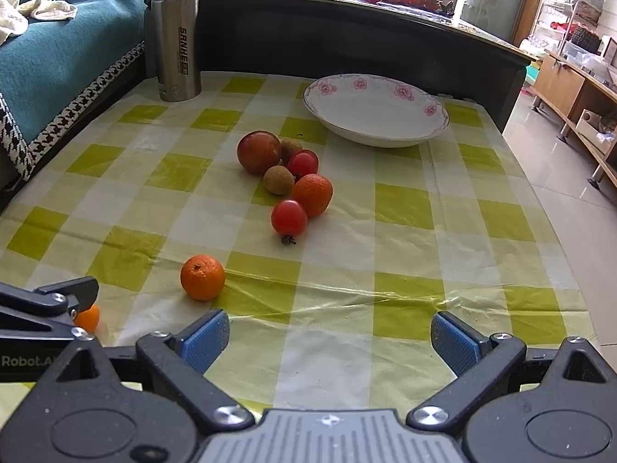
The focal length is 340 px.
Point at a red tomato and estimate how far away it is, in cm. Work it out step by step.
Location: (289, 217)
Endpoints: (271, 216), (307, 219)
Span in pixels = sqrt((307 - 271)**2 + (219 - 216)**2) = 36 px
Physical span ~ 2.9 cm
Distance = focal length * physical span / span in pixels = 340 * 2.9 / 36 = 27.4 cm
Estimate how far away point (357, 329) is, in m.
0.225
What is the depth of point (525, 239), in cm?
30.2
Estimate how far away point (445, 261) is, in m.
0.275
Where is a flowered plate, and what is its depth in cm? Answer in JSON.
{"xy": [371, 110], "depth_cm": 43.5}
